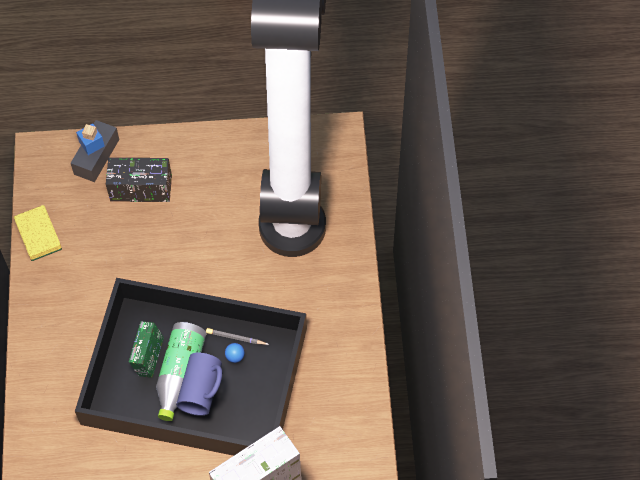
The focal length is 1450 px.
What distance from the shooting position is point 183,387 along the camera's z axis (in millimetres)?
2848

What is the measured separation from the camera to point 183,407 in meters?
2.874

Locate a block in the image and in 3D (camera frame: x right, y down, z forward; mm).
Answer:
(97,158), at (-483, -177, 3159)

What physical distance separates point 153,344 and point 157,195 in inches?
14.20

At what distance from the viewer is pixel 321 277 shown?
3.072 m

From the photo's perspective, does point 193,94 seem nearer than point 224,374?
No

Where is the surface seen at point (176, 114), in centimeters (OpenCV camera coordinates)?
(-40.5, -35.4, 410.9)

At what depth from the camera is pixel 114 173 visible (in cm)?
311.1

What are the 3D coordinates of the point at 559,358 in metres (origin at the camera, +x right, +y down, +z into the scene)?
(0.616, 0.305, 3.744)

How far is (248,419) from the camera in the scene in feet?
9.579

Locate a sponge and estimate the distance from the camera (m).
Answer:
[37,233], 3.100 m

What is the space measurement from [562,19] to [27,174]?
178.4 centimetres

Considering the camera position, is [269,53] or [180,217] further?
[180,217]

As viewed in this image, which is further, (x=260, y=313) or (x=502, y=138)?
(x=502, y=138)

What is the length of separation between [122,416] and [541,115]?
1748mm

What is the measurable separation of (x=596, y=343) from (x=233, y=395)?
1210mm

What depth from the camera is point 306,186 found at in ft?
9.658

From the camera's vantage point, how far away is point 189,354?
9.574 feet

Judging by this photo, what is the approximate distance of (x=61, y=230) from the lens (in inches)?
123.30
